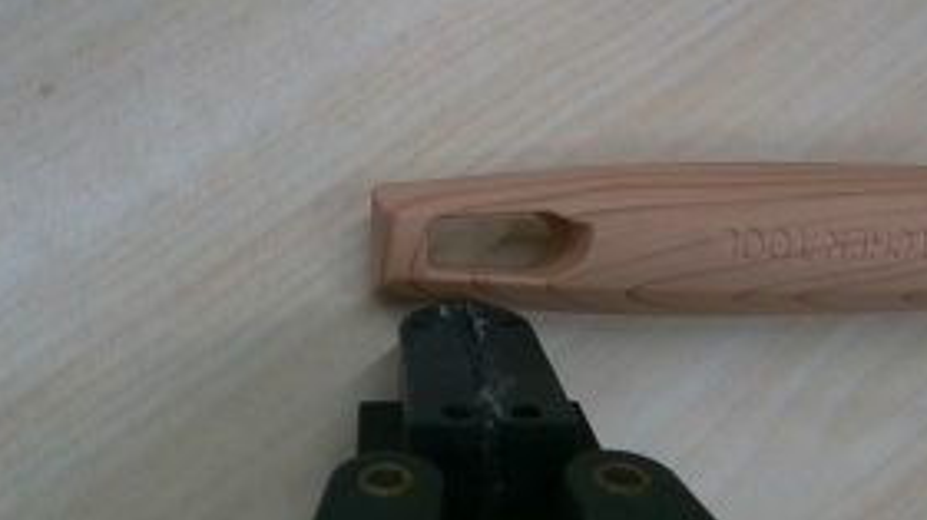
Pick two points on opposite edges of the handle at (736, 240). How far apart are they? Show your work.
Actual size ≈ 2.3 cm
Edge pixels: (736, 163), (736, 312)
Apparent size = 312 − 163 = 149 px
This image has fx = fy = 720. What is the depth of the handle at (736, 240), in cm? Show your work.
Distance = focal length × actual size ÷ apparent size = 720 × 2.3 ÷ 149 = 11.1 cm
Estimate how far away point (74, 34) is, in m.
0.103
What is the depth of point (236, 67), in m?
0.108
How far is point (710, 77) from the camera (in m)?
0.125
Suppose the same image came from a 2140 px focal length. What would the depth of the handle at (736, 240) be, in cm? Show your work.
Distance = focal length × actual size ÷ apparent size = 2140 × 2.3 ÷ 149 = 33.0 cm
